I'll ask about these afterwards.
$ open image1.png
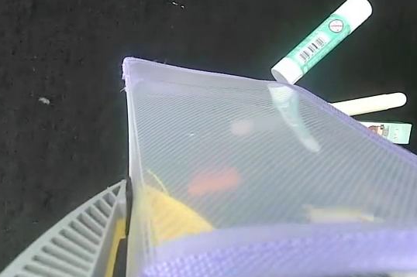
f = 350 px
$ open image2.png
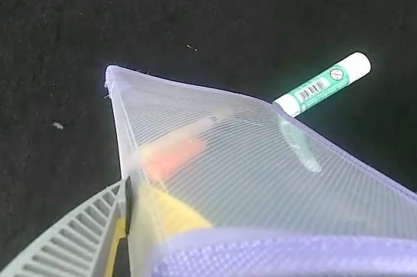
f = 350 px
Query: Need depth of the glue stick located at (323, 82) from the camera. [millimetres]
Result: 292 mm
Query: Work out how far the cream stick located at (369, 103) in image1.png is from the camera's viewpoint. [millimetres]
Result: 276 mm
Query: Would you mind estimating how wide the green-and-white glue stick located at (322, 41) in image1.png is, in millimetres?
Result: 20 mm
